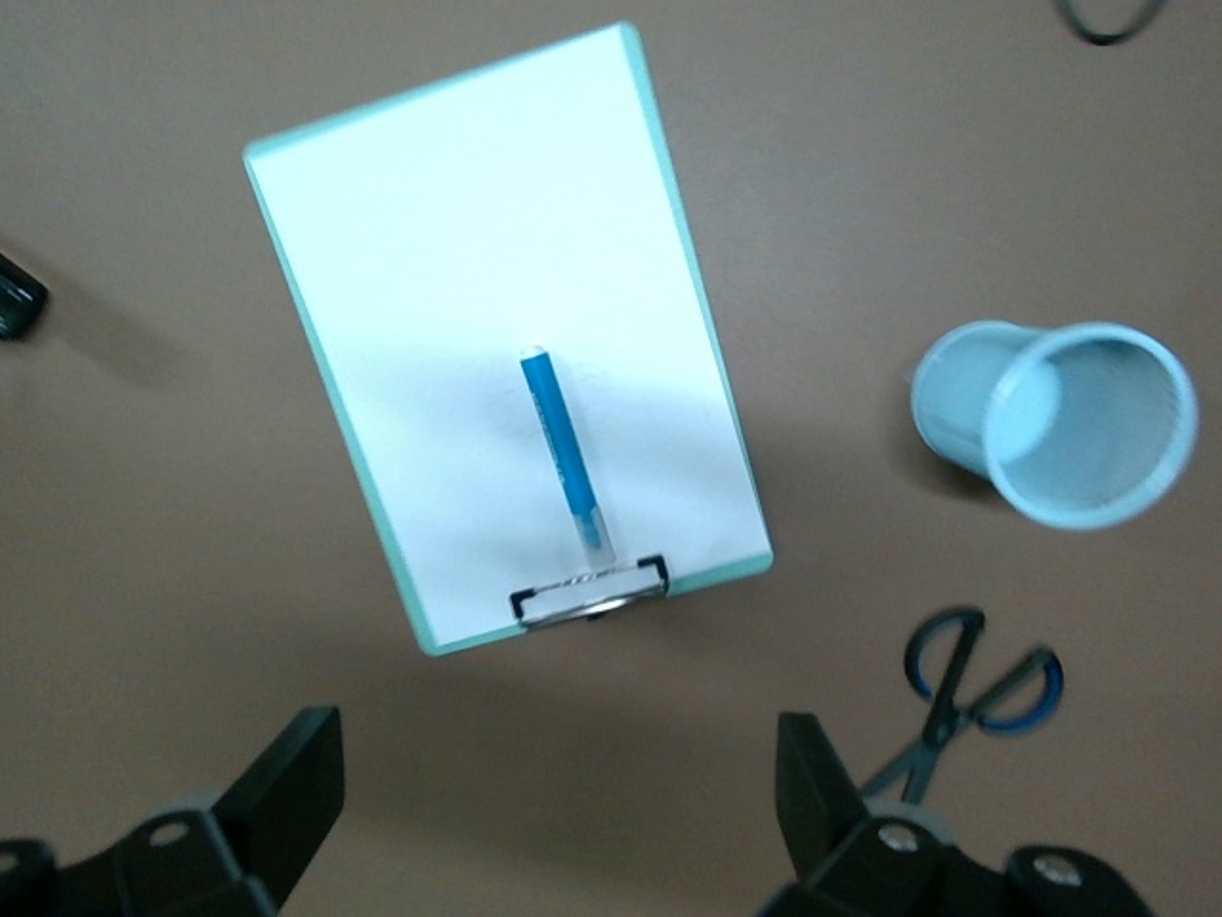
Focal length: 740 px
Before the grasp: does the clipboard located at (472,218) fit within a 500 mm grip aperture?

yes

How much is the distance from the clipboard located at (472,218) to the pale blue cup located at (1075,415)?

about 338 mm

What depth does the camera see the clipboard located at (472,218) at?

about 404 mm

